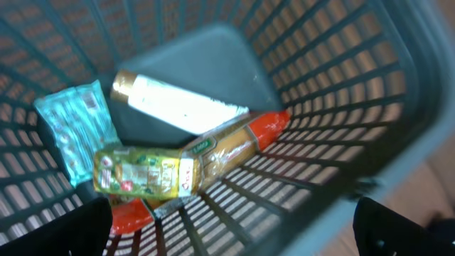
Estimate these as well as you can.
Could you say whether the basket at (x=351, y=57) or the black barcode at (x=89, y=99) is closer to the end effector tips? the basket
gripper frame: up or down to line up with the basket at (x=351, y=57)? up
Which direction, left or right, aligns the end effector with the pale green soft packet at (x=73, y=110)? left
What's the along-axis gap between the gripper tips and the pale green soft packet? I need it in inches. roughly 8.6 inches
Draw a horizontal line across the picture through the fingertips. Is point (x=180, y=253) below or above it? below
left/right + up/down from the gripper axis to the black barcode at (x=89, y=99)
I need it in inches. 7.6 inches left and 1.3 inches down
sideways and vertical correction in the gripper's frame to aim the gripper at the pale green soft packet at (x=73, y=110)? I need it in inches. 8.3 inches left and 1.7 inches down
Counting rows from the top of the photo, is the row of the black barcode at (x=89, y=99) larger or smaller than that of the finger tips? smaller
